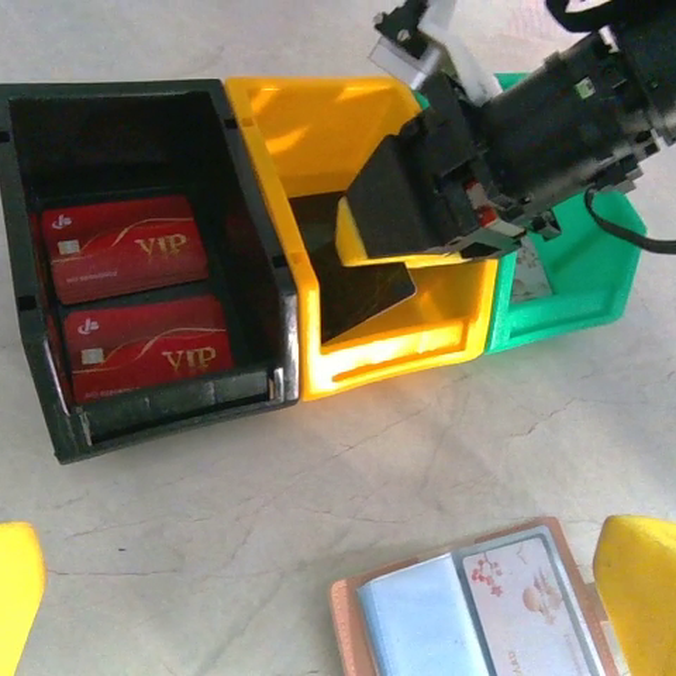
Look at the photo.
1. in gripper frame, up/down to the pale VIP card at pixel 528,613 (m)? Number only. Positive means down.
0.188
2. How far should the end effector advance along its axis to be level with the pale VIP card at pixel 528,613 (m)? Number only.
0.131
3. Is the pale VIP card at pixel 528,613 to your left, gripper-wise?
No.
